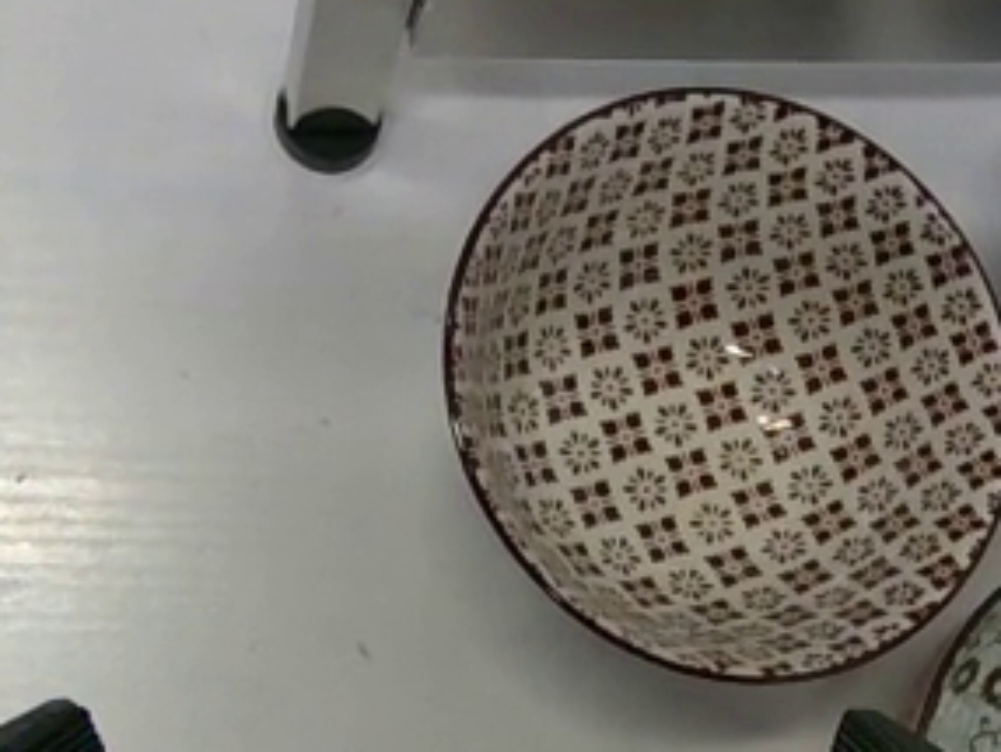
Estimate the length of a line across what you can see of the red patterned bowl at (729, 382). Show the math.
True size ≈ 11.2 cm
Opposite edges: (728, 92), (728, 680)
Size in pixels = 680 - 92 = 588 px
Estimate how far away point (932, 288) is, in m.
0.276
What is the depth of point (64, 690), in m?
0.281
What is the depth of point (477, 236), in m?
0.244
